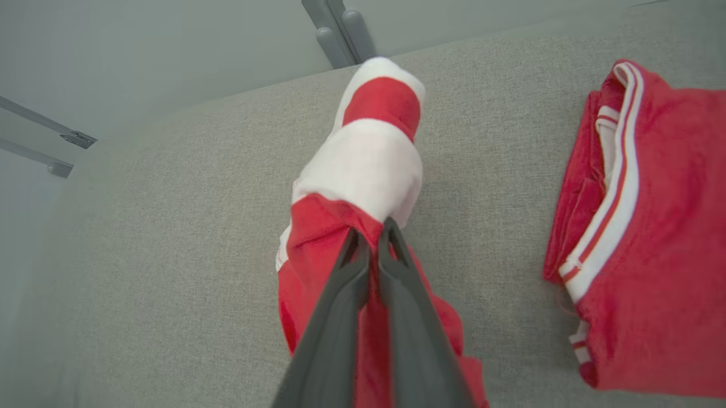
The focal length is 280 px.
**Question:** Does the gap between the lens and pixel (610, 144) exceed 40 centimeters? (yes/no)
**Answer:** no

